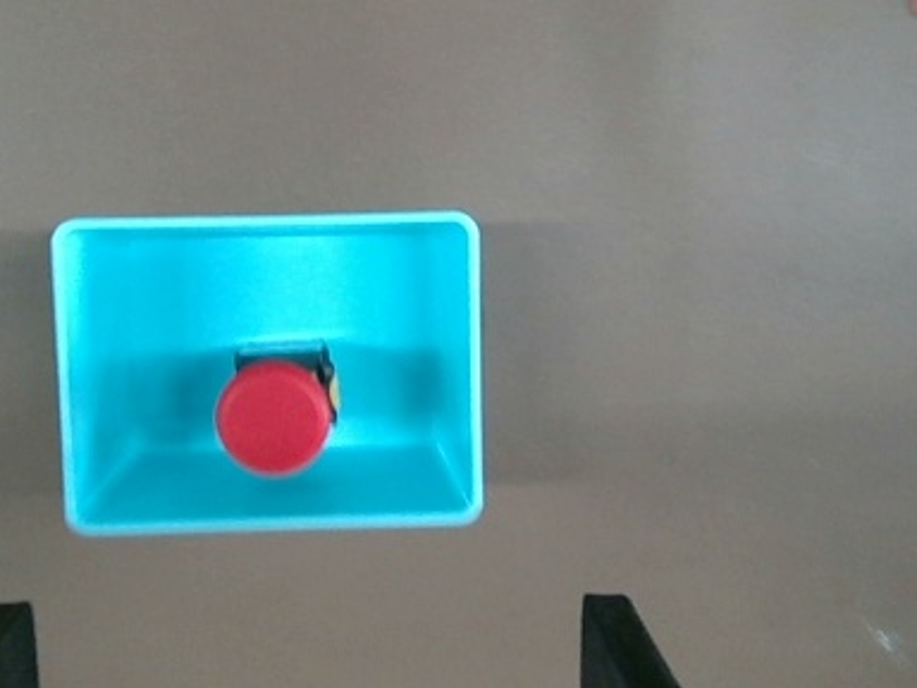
Give the along-axis distance from the fingertip plane to the red button. Answer in mm. A rough figure will do. Number only. 141
Is the red button on the gripper's right or left side? left
